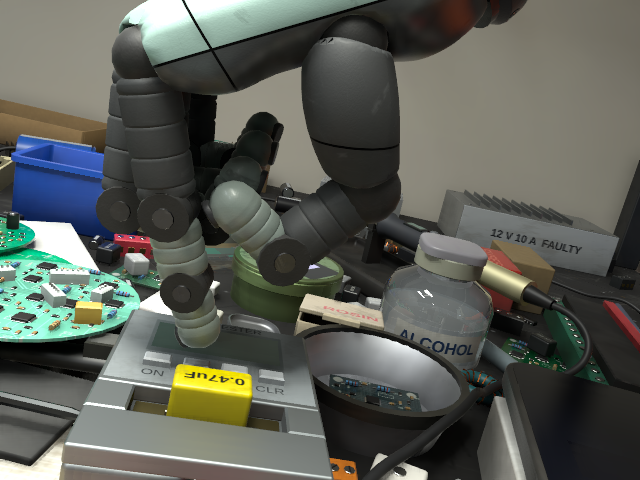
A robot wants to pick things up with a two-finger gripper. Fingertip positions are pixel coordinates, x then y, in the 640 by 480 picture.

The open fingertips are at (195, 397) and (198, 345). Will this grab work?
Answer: No

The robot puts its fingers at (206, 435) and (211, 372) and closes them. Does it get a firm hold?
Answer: Yes

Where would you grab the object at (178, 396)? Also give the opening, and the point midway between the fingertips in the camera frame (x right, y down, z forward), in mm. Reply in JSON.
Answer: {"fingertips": [[207, 358], [211, 458]], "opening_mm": 56, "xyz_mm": [-34, 49, 184]}

